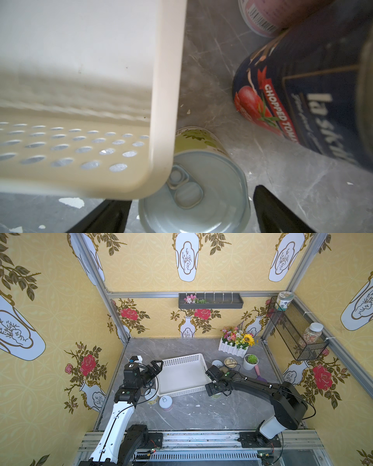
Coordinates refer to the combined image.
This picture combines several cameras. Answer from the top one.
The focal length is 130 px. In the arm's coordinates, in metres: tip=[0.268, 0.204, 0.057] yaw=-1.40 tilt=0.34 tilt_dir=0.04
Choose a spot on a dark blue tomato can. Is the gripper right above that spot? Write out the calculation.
Dark blue tomato can: pixel (303, 104)
Spot straight below the gripper: (187, 159)
Gap right in the picture ≈ 0.053 m
Gap up in the picture ≈ 0.060 m
Picture right, in the arm's axes = (cos(yaw), sin(yaw)) = (cos(-1.40), sin(-1.40)) = (0.170, -0.985)
Picture up, in the arm's axes = (-sin(yaw), cos(yaw)) = (0.985, 0.170)
Move = gap right × picture right + gap up × picture up = 0.053 × (0.170, -0.985) + 0.060 × (0.985, 0.170) = (0.068, -0.042) m
New position = tip + move = (0.268, 0.204) + (0.068, -0.042) = (0.336, 0.162) m
Length of the move = √(0.068² + (-0.042)²) = 0.080 m
Lined up (within 0.02 m)? 0.080 ≥ 0.02, so no
